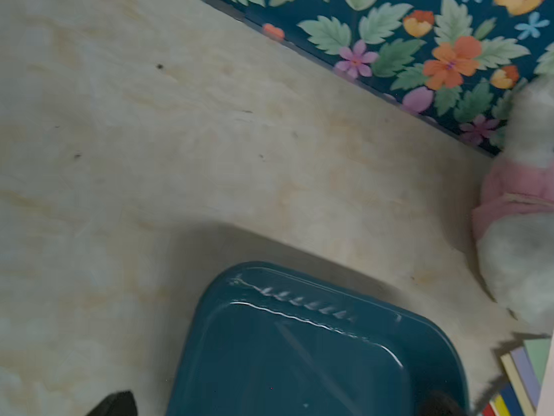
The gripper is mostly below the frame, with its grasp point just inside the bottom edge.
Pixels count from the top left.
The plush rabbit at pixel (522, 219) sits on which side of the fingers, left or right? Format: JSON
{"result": "right"}

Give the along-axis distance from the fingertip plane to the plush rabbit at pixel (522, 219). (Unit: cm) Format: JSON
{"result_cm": 27.3}

